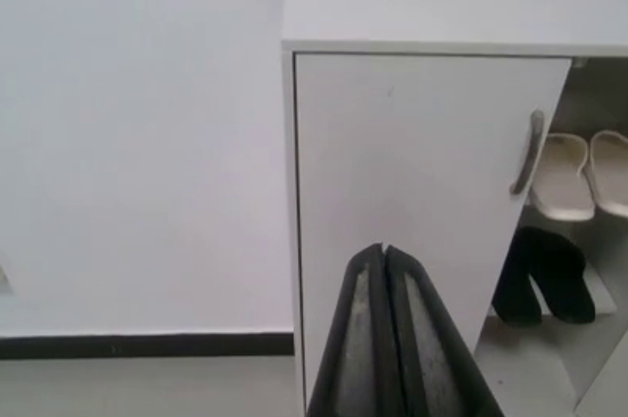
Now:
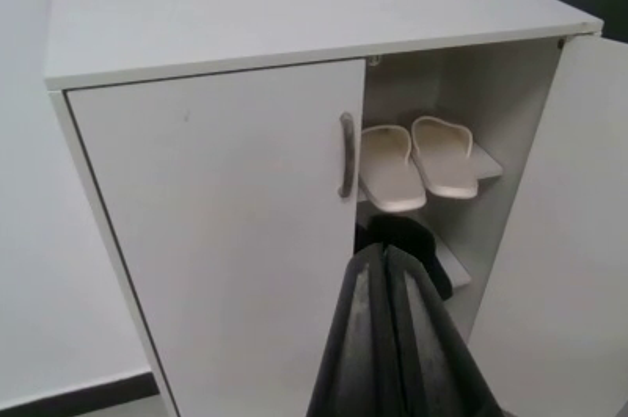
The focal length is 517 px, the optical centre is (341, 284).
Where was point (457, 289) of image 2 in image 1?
[600, 316]
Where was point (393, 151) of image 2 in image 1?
[565, 161]
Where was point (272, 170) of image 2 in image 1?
[453, 155]
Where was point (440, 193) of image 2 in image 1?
[610, 210]
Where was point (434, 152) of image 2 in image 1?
[608, 169]
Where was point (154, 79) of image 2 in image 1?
[372, 53]
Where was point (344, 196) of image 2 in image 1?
[515, 193]
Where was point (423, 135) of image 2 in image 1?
[599, 150]
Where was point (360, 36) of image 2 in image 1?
[573, 36]
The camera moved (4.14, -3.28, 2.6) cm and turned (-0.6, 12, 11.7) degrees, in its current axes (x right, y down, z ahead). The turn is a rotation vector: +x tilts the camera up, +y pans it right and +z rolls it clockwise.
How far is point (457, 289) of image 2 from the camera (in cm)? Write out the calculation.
In image 1: (600, 316)
Lens distortion: small
Corrected for the turn = (600, 316) rotated by (0.6, -12, -11.7) degrees = (477, 270)
Disparity in x = 477 - 457 = 20 px
Pixels from centre = 477 - 341 = 136 px
Depth = (focal length * move right - pixels from centre * move ahead) / disparity = (517 * 4.14 - 136 * 2.6) / 20 = (2140.38 - 353.6) / 20 = 1786.78 / 20 = 89.3 cm
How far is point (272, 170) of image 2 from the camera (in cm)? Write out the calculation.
In image 1: (453, 155)
Lens distortion: small
Corrected for the turn = (453, 155) rotated by (0.6, -12, -11.7) degrees = (316, 143)
Disparity in x = 316 - 272 = 44 px
Pixels from centre = 316 - 341 = -25 px
Depth = (focal length * move right - pixels from centre * move ahead) / disparity = (517 * 4.14 - (-25) * 2.6) / 44 = (2140.38 - (-65)) / 44 = 2205.38 / 44 = 50.1 cm
